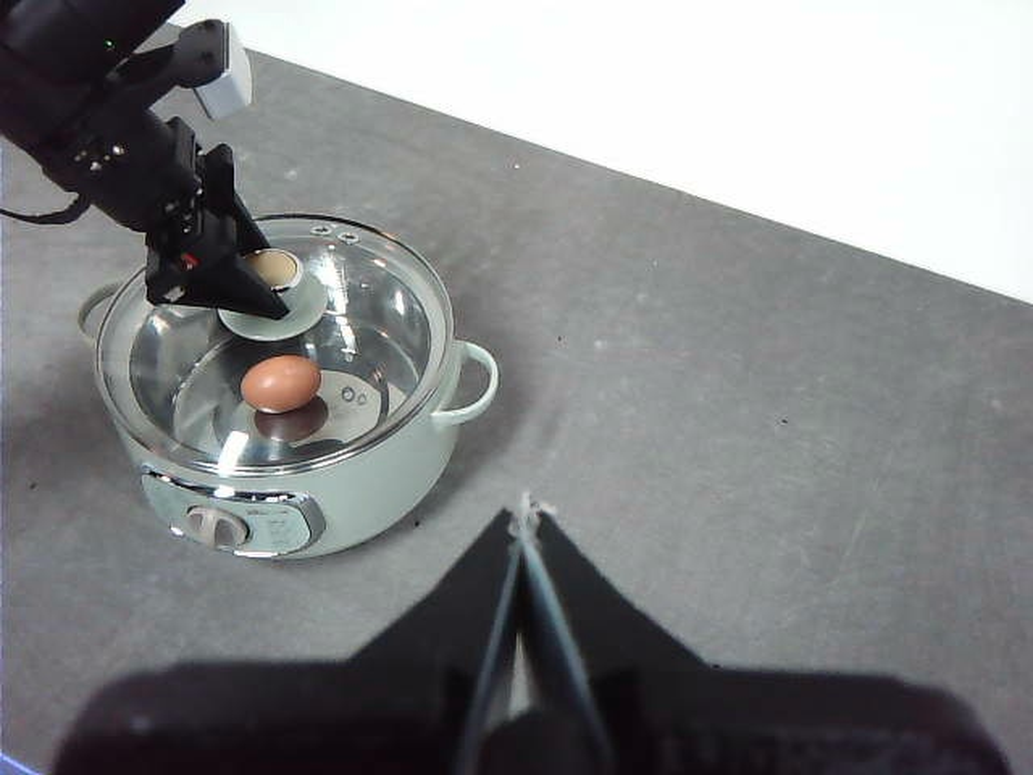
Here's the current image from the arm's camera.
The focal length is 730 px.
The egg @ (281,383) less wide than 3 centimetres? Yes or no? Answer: no
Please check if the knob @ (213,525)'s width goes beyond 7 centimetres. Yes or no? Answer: no
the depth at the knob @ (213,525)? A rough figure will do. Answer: The depth is 46 centimetres.
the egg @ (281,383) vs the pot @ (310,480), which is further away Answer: That would be the egg.
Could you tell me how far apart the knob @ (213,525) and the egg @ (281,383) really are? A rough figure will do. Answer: I'd say 13 centimetres.
